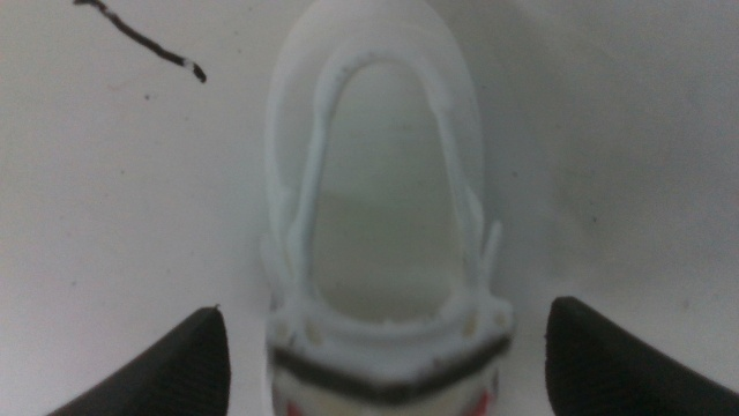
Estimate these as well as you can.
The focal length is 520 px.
After going 5 cm forward, am I still short of the shoe @ x=381, y=220? Answer: No.
Please check if the fingers are aligned to the shoe @ x=381, y=220 within 4 cm. Answer: Yes.
